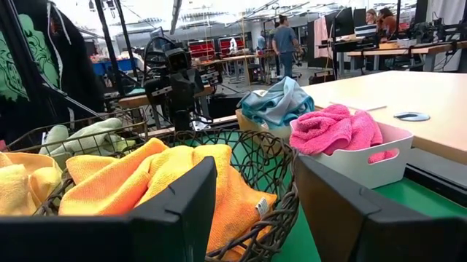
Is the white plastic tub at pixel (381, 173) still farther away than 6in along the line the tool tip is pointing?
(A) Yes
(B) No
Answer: A
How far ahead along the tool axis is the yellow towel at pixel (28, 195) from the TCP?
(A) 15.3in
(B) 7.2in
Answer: B
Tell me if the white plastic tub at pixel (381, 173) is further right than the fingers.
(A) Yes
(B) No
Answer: A
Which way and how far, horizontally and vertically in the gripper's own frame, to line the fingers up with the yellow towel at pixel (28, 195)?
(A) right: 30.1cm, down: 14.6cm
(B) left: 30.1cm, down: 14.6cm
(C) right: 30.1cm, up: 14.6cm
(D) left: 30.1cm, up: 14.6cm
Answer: B
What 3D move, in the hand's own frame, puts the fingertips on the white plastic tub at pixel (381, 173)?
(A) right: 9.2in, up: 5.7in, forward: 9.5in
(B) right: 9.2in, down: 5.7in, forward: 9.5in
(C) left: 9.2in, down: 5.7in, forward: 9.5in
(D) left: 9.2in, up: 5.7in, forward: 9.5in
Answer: B
